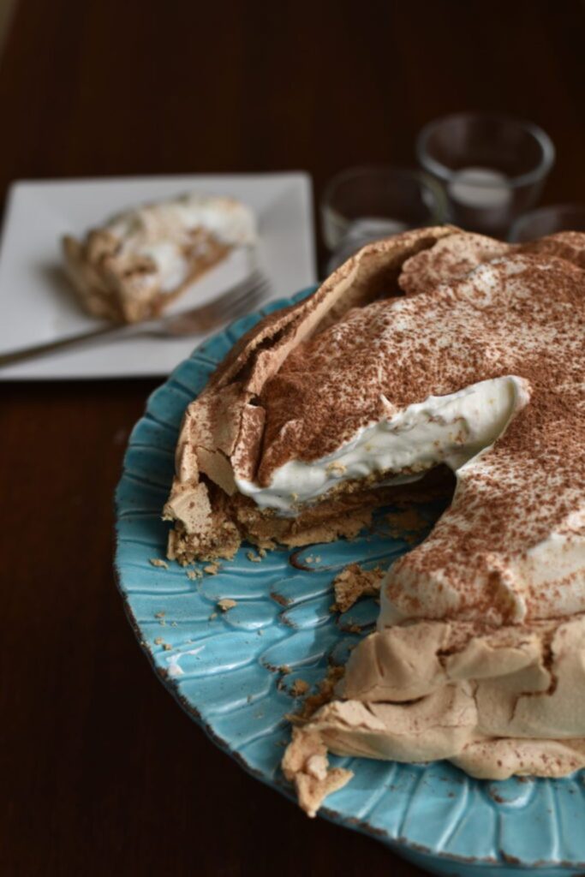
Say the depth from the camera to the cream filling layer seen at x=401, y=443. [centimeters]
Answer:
57.0 centimeters
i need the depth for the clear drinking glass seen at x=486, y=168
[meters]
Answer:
0.866 meters
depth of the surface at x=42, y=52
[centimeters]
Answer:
97.0 centimeters
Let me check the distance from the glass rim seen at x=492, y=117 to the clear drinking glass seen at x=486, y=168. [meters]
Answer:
0.028 meters
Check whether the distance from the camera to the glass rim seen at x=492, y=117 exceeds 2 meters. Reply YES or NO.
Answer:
NO
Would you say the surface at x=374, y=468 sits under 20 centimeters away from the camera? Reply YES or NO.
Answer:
NO
